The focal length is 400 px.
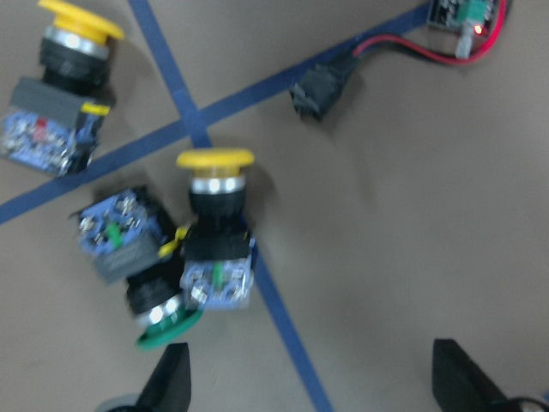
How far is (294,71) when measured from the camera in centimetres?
21.4

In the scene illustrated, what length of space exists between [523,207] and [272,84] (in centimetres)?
15.9

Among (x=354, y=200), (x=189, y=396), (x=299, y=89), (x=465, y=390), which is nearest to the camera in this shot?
(x=465, y=390)

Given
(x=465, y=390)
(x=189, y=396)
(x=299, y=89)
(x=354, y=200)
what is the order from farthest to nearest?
(x=354, y=200) > (x=299, y=89) > (x=189, y=396) > (x=465, y=390)

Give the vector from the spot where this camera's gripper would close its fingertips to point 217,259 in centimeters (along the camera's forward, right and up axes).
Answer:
(5.0, -4.4, 3.0)

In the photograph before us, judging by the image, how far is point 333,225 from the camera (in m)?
0.23

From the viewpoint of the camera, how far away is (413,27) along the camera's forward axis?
0.21 metres

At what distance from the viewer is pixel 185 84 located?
8.40 inches

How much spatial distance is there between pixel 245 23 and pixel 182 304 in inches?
6.10

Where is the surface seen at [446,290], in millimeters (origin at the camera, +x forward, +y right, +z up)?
(235, 100, -50)

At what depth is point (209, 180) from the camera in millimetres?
205

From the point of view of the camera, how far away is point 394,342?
23.9cm

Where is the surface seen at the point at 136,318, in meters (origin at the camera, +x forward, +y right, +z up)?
(0.213, -0.076, -0.060)

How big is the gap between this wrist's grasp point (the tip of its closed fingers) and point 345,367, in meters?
0.10

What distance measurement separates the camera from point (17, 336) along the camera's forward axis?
230mm

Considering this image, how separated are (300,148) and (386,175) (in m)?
0.05

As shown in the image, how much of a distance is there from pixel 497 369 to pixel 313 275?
12.8 centimetres

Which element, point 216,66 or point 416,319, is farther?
point 416,319

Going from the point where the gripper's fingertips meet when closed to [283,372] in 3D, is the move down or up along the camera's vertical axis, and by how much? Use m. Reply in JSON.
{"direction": "down", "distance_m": 0.043}

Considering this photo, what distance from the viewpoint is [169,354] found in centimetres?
13.5

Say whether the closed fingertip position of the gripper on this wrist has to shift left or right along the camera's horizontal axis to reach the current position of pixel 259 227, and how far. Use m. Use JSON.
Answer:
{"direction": "left", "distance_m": 0.023}

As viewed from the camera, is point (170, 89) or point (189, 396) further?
point (170, 89)

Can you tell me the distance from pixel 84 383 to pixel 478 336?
0.24m

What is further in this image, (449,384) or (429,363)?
(429,363)

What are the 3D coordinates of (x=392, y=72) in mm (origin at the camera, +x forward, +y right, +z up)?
(215, 62, 72)

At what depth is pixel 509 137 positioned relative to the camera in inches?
8.68

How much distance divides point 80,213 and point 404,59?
19.2 centimetres
